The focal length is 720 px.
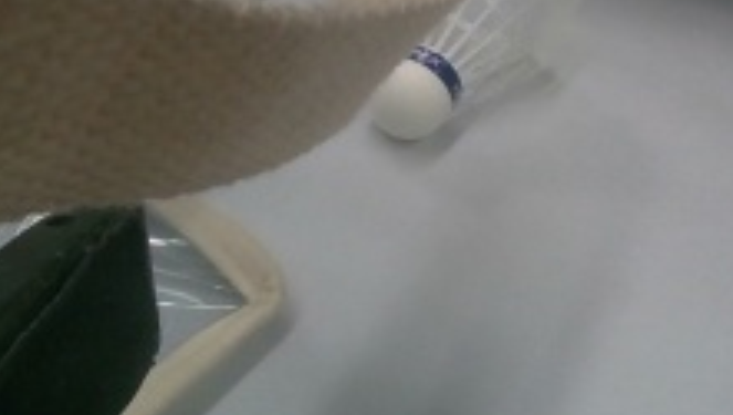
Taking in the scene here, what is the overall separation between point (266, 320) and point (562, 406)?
0.072 metres

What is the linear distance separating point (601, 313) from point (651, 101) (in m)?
0.106

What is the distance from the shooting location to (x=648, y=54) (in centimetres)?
28.1

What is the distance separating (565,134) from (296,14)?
0.198 m

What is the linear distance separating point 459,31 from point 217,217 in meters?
0.092

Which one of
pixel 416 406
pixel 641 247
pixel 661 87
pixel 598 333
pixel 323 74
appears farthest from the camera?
pixel 661 87

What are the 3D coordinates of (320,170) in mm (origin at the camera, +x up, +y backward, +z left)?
(11, -212, 13)

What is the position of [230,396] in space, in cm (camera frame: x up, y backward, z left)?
(-4.1, -16.1, 2.9)

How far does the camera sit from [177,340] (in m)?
0.163

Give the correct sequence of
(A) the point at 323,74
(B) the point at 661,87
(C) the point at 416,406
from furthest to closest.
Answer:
1. (B) the point at 661,87
2. (C) the point at 416,406
3. (A) the point at 323,74

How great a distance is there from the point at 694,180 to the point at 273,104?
0.204m

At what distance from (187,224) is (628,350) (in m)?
0.116

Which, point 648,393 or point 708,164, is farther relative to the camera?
point 708,164

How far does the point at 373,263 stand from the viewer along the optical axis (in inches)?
7.56

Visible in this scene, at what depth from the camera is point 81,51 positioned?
4.7 cm

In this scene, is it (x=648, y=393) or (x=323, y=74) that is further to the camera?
(x=648, y=393)

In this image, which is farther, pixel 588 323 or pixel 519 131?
pixel 519 131

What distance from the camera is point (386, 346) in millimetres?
175

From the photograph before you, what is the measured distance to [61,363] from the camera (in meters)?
0.071

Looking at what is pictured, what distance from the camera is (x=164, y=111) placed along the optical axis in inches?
2.31

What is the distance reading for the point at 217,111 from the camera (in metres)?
0.063

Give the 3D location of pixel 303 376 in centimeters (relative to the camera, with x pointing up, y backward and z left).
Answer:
(-3.8, -16.7, 1.4)

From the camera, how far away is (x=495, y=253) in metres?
0.200
